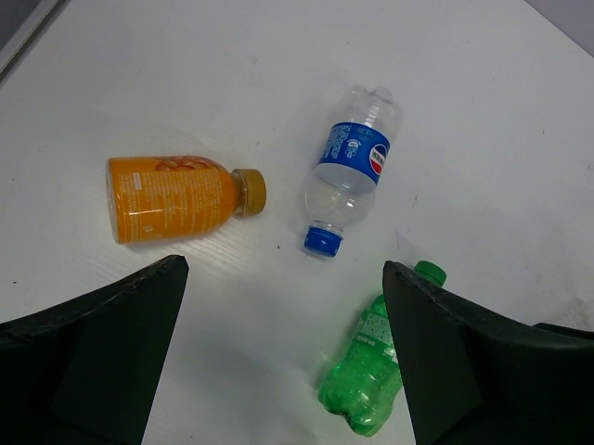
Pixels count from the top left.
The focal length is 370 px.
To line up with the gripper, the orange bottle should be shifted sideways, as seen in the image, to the right.
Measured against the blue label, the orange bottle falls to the left in the image.
